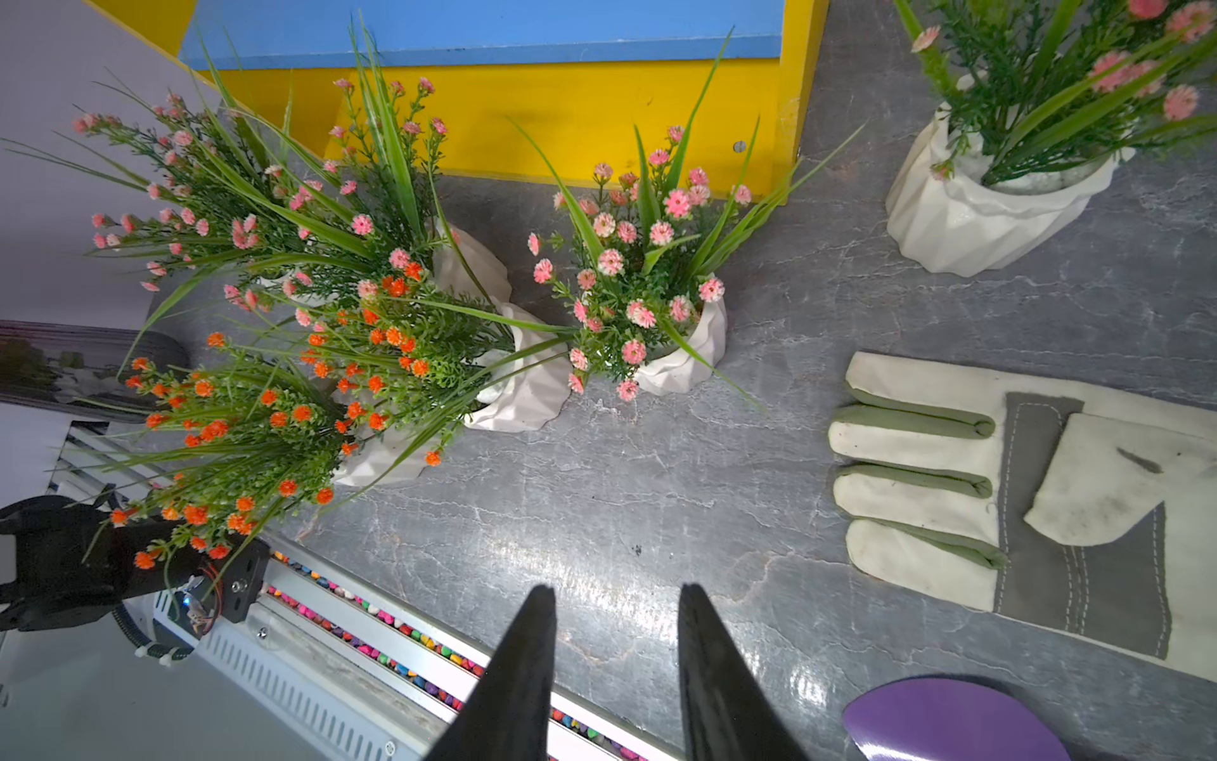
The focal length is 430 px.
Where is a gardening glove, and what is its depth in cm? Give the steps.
Location: (1016, 487)
Edge pixels: (1009, 616), (1061, 380)
Span in pixels = √((1061 − 1009)² + (616 − 380)²) = 242 px
True span ≈ 13.2 cm
Depth = focal length × true span / span in pixels = 430 × 13.2 / 242 = 23.5 cm
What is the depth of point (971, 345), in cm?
27.5
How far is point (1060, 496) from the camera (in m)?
0.24
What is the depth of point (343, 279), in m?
0.26
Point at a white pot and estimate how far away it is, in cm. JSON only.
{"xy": [665, 376], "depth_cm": 26.3}
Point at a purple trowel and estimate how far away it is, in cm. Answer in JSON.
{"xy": [919, 720], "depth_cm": 24.7}
